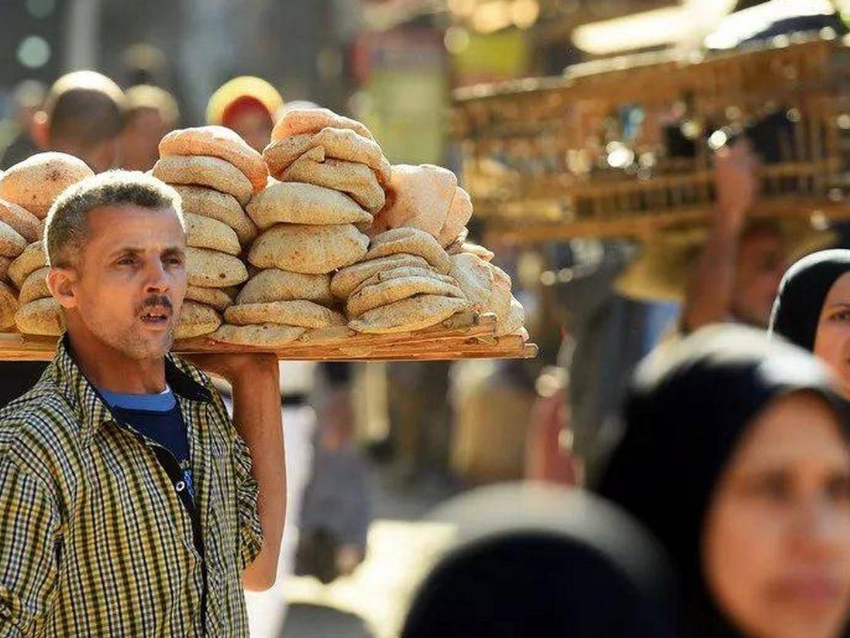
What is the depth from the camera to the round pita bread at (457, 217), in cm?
865.6
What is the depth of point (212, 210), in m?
8.398
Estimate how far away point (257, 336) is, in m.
7.934
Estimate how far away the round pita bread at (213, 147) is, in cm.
855.5
